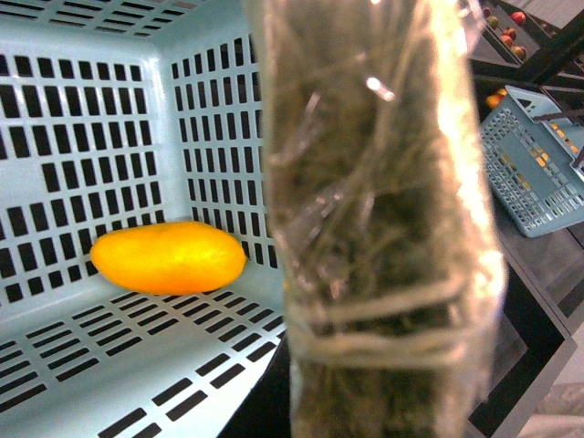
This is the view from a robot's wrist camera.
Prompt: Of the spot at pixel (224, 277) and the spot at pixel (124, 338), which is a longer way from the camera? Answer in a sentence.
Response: My answer is the spot at pixel (224, 277).

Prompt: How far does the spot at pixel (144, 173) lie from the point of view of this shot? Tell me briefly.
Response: 32.4 cm from the camera.

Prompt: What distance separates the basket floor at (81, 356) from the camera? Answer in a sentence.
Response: It's roughly 23.9 cm from the lens.

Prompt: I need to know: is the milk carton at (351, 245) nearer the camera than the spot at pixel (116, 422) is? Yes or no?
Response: There isn't a milk carton in this view.

